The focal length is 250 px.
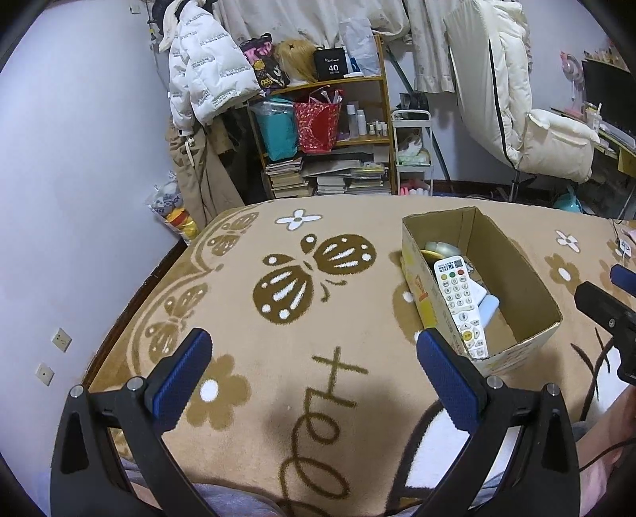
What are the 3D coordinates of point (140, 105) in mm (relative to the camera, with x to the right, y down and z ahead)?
(-988, -878, 919)

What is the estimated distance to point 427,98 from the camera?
1064mm

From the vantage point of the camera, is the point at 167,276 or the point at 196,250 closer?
the point at 167,276

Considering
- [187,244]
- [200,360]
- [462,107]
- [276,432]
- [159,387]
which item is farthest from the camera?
[187,244]

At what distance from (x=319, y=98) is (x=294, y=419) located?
1.14 meters

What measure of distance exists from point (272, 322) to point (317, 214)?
316 millimetres

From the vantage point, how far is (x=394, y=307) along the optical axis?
361mm

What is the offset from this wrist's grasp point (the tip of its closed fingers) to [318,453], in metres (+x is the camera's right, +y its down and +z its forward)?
(0.005, 0.189, 0.090)

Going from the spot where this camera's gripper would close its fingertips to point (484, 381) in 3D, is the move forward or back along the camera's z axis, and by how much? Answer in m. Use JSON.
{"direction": "back", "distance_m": 0.067}

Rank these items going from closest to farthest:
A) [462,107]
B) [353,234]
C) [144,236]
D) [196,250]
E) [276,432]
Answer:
1. [276,432]
2. [353,234]
3. [196,250]
4. [462,107]
5. [144,236]

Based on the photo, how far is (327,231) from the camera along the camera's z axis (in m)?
0.53

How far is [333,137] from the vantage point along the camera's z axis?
1.05m

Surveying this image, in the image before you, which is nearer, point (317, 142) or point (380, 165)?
point (317, 142)

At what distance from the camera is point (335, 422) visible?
24.9 cm

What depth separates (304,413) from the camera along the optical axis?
0.26m

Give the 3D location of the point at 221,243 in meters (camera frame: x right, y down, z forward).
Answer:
(-0.240, -0.043, 0.598)

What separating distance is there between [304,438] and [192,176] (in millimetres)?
1241

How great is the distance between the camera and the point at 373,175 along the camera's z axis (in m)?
1.22

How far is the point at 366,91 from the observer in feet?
3.50

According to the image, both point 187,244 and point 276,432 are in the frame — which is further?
point 187,244

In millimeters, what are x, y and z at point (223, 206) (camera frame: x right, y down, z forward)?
(-504, -297, 1280)

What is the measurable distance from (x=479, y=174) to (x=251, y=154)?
1435 millimetres

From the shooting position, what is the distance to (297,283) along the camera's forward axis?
0.43 meters

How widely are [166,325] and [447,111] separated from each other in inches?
62.98

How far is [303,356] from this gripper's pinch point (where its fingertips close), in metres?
0.22

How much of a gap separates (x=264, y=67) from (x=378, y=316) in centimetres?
117.1

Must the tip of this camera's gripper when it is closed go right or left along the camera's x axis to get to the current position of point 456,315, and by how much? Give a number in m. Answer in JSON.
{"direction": "right", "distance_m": 0.164}
